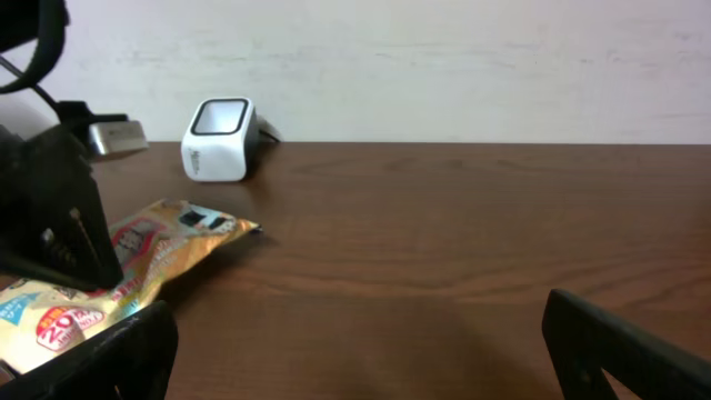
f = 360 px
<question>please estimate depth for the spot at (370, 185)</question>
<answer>That's 48.5 centimetres.</answer>
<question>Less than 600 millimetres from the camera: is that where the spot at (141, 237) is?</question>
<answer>yes</answer>
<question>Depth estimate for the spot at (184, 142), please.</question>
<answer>It's 48.0 centimetres away.</answer>
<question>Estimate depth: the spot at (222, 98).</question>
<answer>It's about 54.4 centimetres away.</answer>
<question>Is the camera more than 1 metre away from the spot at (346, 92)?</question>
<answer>no</answer>
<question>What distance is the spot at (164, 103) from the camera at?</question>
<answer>Somewhere near 60.9 centimetres.</answer>
